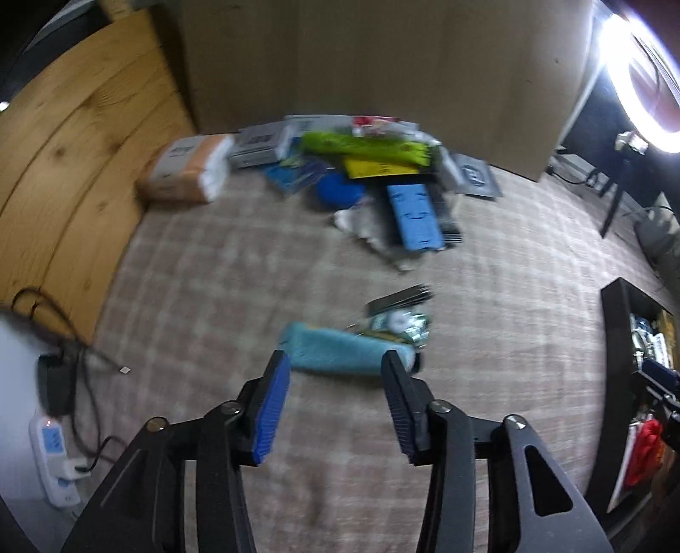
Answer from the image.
Q: How long would a straight line from the tissue pack at (187, 175) to point (466, 122) be? [inches]
A: 13.2 inches
Q: How far do you reckon point (248, 404) is from the teal tube at (347, 351)? [inches]
A: 4.5 inches
Q: camera to the teal tube at (347, 351) distance pls
[inches]
A: 7.3 inches
